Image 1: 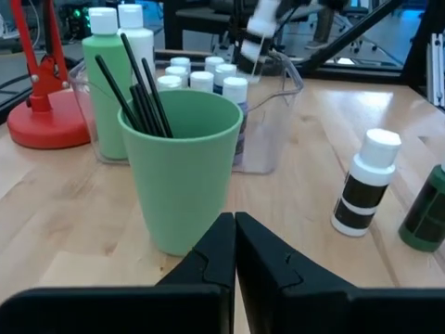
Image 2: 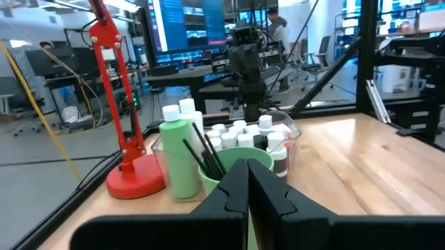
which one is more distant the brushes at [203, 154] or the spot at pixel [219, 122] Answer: spot at pixel [219, 122]
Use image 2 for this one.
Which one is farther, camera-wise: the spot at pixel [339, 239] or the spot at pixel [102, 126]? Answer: spot at pixel [102, 126]
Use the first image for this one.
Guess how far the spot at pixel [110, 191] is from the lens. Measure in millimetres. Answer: 323
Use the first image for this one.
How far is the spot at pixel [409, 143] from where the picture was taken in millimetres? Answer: 458
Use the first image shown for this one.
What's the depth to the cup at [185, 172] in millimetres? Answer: 196
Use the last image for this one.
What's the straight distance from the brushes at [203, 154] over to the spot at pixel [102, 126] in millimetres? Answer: 4337
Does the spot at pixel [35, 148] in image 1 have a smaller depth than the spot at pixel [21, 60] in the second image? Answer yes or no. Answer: yes
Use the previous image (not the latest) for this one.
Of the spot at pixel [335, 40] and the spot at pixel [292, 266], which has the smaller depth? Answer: spot at pixel [292, 266]
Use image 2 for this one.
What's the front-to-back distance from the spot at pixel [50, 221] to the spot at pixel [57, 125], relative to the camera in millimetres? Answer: 3754
